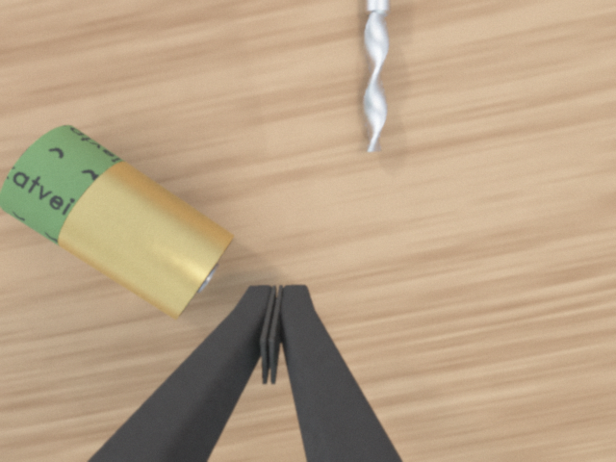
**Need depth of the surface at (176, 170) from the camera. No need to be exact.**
Approx. 16 cm.

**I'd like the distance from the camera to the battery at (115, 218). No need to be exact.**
Approx. 13 cm.

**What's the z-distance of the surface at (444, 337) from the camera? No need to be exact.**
Approx. 17 cm.

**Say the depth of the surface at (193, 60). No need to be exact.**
Approx. 15 cm.

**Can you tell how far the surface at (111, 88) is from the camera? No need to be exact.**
Approx. 15 cm.

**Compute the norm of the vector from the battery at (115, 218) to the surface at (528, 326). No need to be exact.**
Approx. 15 cm.

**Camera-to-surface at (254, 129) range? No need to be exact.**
Approx. 16 cm.

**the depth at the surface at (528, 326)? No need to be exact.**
Approx. 17 cm.

